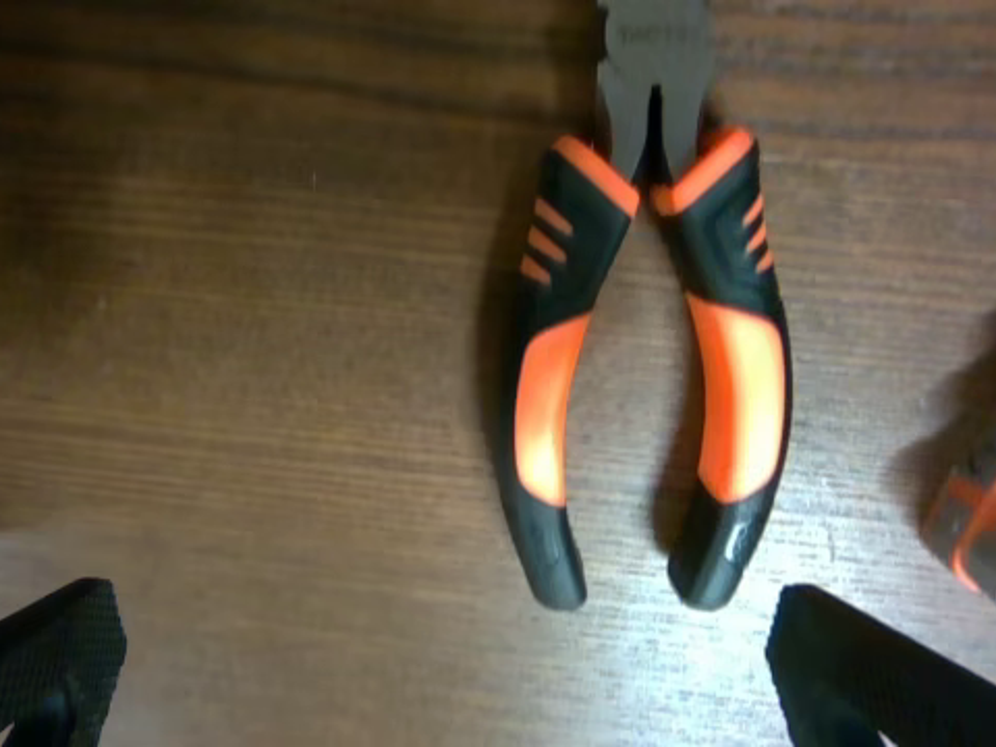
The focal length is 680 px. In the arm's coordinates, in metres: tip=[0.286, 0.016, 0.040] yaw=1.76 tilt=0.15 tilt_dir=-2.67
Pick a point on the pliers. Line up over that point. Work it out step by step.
Pliers: at (654, 69)
Spot straight below the gripper: (455, 463)
Error right in the picture ~ 0.032 m
Error up in the picture ~ 0.077 m
Picture right, in the arm's axes = (cos(yaw), sin(yaw)) = (cos(1.76), sin(1.76)) = (-0.188, 0.982)
Picture up, in the arm's axes = (-sin(yaw), cos(yaw)) = (-0.982, -0.188)
Move = error right * picture right + error up * picture up = 0.032 * (-0.188, 0.982) + 0.077 * (-0.982, -0.188) = (-0.082, 0.017) m
New position = tip + move = (0.286, 0.016) + (-0.082, 0.017) = (0.204, 0.033) m
Distance to move = sqrt((-0.082)**2 + 0.017**2) = 0.084 m
Lined up before moving (within 0.02 m)? 0.084 >= 0.02, so no
